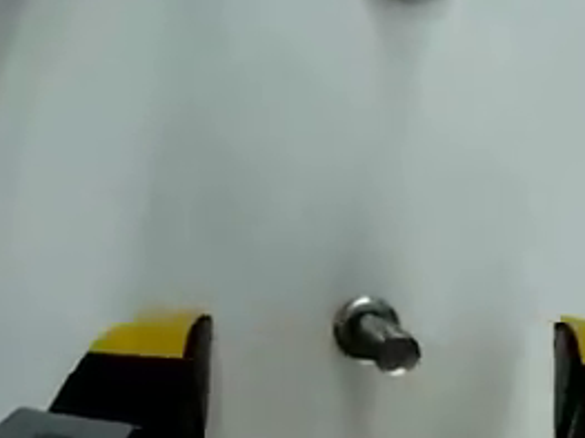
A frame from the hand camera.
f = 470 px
what depth is the point at x=41, y=383 at
A. 15.1 centimetres
B. 9.9 centimetres
Answer:
A. 15.1 centimetres
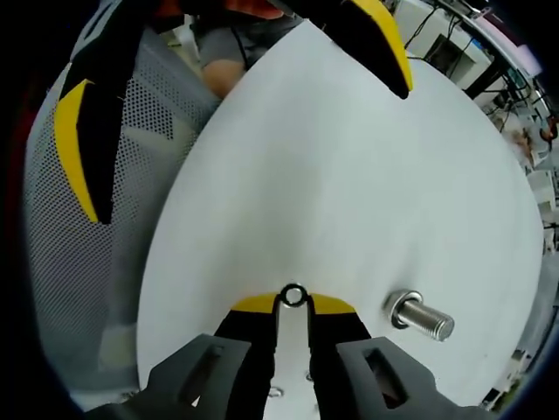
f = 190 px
what depth is the small washer at x=293, y=295 at
A. 51.9 centimetres
B. 13.0 centimetres
C. 26.0 centimetres
Answer:
B. 13.0 centimetres
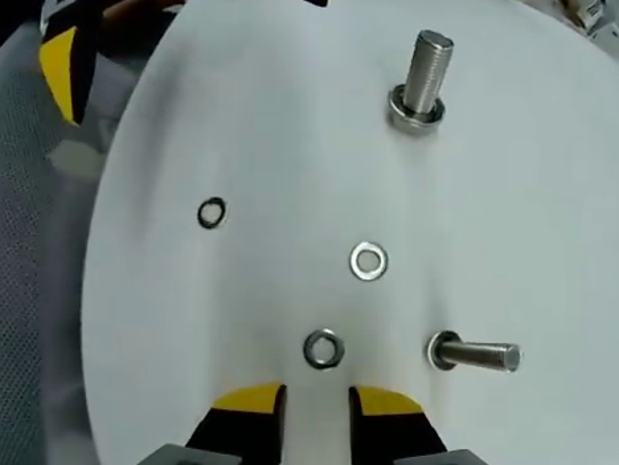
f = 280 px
what depth is the point at x=171, y=255 at
A. 7.2 centimetres
B. 14.8 centimetres
C. 61.8 centimetres
D. 30.2 centimetres
Answer:
B. 14.8 centimetres
